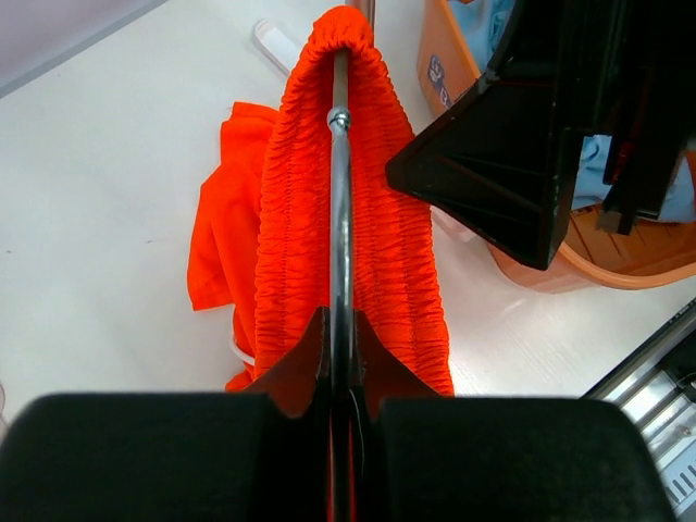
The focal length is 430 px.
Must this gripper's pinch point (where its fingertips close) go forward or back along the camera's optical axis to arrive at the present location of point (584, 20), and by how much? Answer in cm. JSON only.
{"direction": "back", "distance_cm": 6.0}

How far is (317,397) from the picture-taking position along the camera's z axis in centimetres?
7.6

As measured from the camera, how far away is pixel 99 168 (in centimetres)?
50.8

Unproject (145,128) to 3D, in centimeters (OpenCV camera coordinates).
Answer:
(-25.2, -16.8, 51.9)

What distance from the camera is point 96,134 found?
517mm

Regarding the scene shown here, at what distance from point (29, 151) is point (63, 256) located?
144 mm

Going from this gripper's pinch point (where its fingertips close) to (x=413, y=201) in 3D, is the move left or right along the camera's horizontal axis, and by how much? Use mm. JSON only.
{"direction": "right", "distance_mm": 31}

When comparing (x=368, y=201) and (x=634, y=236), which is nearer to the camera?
(x=368, y=201)

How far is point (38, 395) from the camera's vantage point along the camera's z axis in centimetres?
45.2

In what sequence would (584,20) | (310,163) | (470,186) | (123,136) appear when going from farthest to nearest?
(123,136) → (310,163) → (470,186) → (584,20)

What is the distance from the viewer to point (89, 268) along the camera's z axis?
0.482 m

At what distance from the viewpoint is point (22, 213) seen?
49.5 cm

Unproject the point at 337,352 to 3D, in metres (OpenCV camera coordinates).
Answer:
(-0.003, 0.021, 0.103)

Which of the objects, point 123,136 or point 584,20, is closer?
point 584,20

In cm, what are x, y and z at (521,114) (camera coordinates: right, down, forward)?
(5.2, -4.5, 12.7)

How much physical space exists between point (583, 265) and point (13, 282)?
0.581 meters

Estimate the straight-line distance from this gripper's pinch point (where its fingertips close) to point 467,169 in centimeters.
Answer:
7.0

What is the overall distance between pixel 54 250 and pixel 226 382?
25.5 centimetres

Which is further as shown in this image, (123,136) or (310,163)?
(123,136)

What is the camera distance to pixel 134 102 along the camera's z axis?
20.75 inches

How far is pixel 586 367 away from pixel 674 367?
91 mm

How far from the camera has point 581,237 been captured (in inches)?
18.75

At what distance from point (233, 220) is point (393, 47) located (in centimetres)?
30.7

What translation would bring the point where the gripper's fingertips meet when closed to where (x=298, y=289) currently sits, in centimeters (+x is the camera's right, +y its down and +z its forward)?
(-2.0, -0.9, 3.3)

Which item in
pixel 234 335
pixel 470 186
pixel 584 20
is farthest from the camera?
pixel 234 335

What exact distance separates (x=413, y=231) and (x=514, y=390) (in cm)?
34.0

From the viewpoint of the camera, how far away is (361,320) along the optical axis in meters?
0.129
